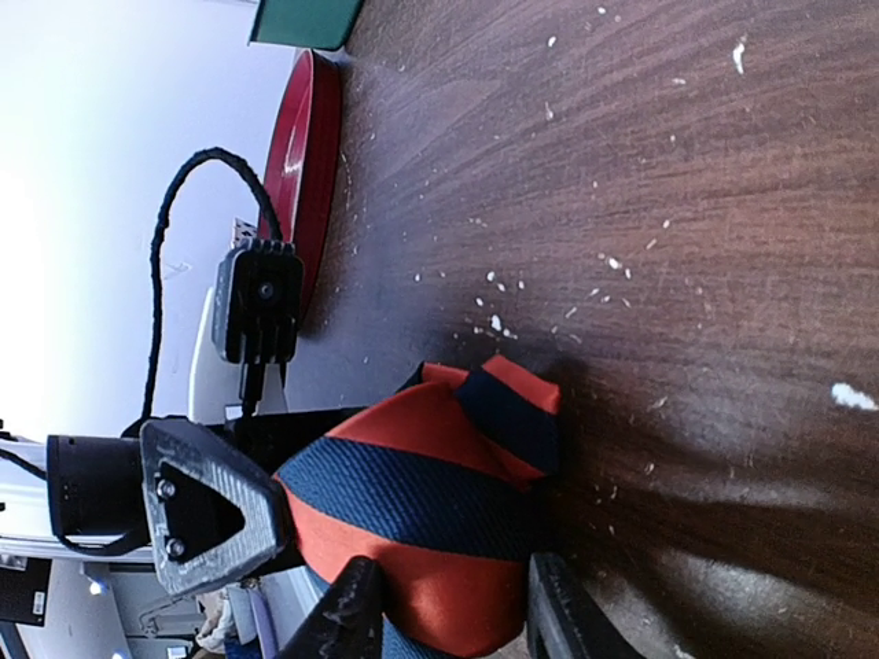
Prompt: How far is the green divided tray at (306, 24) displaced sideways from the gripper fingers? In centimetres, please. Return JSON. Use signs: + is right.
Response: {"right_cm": -11.5}

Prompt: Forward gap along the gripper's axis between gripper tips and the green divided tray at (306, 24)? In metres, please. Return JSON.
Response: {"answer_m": 0.323}

